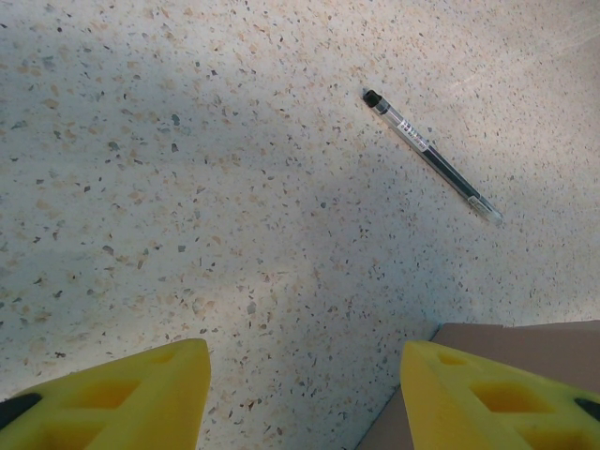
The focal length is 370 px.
the point at (115,188) camera depth (mm): 132
the point at (89,360) depth (from camera) (mm): 121
spatial distance the point at (38,344) to the point at (89,360) (mm): 16
more distant: the point at (585,250) or the point at (414,329): point at (585,250)
